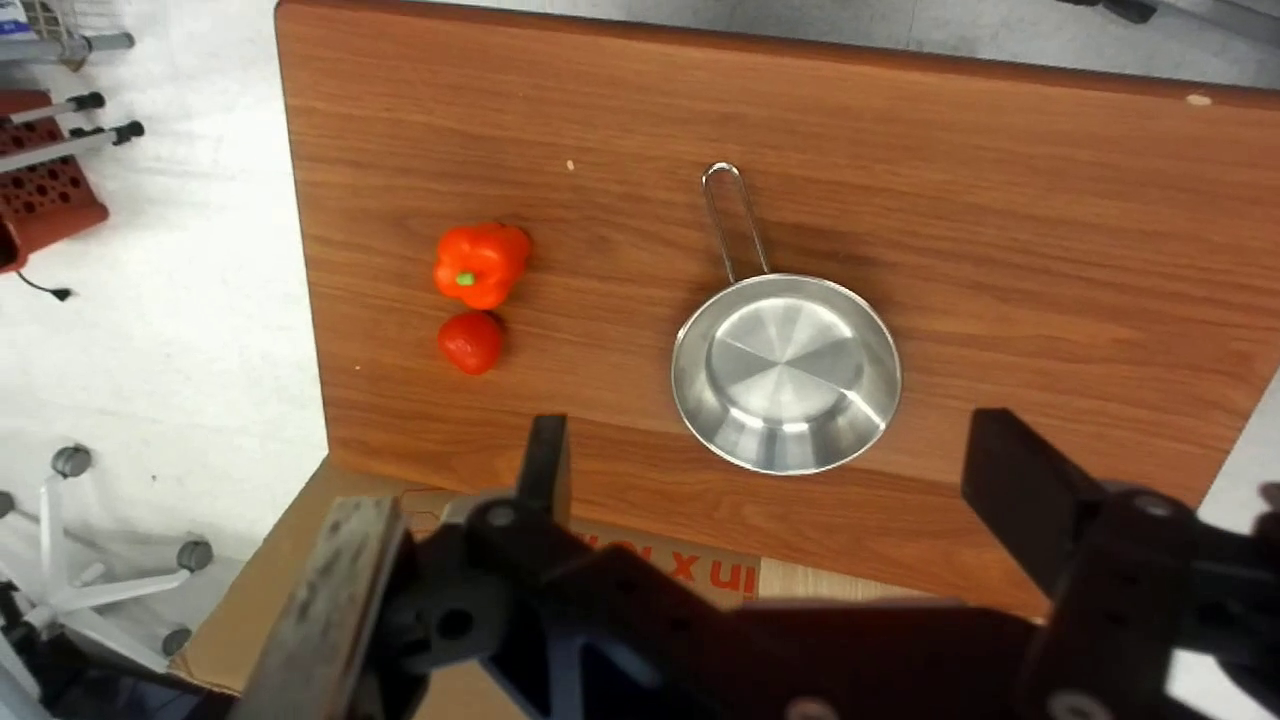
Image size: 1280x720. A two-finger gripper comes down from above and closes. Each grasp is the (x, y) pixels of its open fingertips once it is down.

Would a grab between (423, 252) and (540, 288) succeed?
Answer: Yes

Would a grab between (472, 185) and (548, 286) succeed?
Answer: No

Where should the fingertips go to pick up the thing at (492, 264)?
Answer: [[441, 211], [520, 307]]

